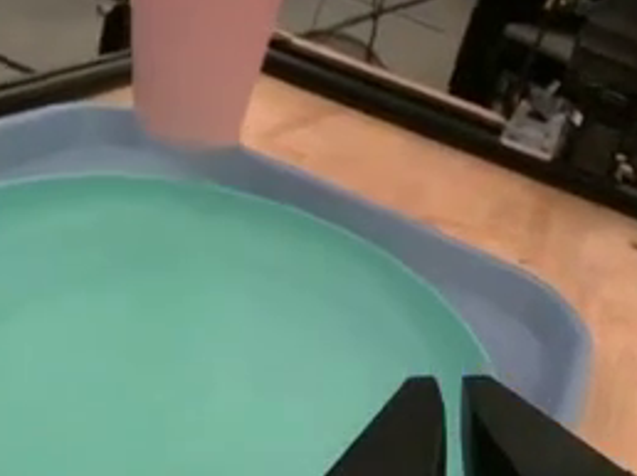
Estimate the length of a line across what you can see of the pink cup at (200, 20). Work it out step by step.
Actual size ≈ 6.7 cm
Edges: (134, 22), (275, 18)
Size in the image = √((275 − 134)² + (22 − 18)²) = 141 px
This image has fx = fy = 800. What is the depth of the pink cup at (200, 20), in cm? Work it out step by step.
Depth = focal length × actual size / size in the image = 800 × 6.7 / 141 = 38.0 cm
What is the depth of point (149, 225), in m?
0.418
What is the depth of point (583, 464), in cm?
7.7
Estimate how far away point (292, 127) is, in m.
0.708
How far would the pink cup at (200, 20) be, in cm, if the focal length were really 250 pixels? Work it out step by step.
Depth = focal length × actual size / size in the image = 250 × 6.7 / 141 = 11.9 cm
